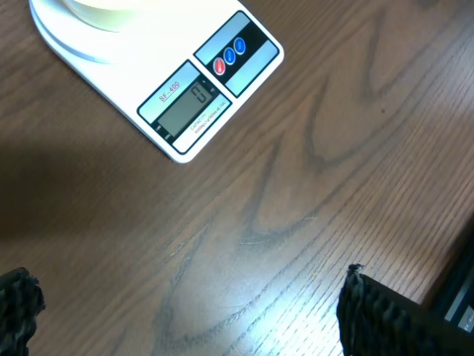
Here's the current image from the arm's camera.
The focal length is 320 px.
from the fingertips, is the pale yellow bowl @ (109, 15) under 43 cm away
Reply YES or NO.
YES.
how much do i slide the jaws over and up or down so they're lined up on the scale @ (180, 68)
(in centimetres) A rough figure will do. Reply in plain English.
I'd say 1 cm to the left and 4 cm up.
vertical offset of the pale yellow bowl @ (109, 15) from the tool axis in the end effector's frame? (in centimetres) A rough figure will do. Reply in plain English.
The TCP, moving up or down in gripper coordinates to center on the pale yellow bowl @ (109, 15), needs to go 8 cm up.
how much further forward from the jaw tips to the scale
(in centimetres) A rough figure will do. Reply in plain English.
Approximately 22 cm.
